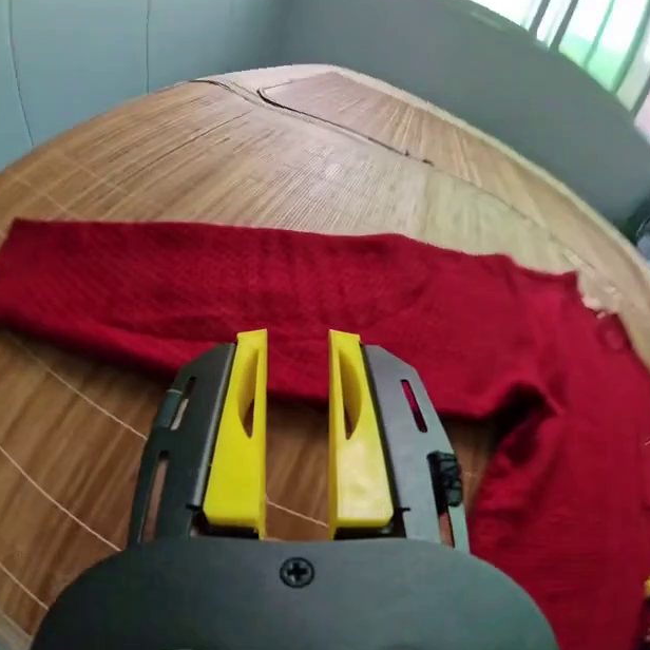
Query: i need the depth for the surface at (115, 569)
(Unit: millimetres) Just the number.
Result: 36
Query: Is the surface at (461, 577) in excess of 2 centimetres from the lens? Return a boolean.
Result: true
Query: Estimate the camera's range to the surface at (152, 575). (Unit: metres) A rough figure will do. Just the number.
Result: 0.04
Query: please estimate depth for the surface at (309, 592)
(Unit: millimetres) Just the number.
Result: 40
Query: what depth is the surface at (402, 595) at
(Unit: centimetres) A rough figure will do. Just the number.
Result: 4
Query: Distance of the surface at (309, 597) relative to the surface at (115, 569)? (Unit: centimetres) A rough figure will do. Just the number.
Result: 4
